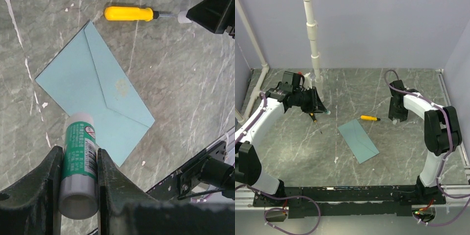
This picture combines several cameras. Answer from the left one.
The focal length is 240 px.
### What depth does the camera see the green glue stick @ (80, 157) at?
12.4 cm

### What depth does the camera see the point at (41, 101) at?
30.4 cm

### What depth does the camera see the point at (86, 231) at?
41.9 cm

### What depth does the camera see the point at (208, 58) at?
54.0 cm

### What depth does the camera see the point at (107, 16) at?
33.3 cm

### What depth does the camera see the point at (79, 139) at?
13.7 cm

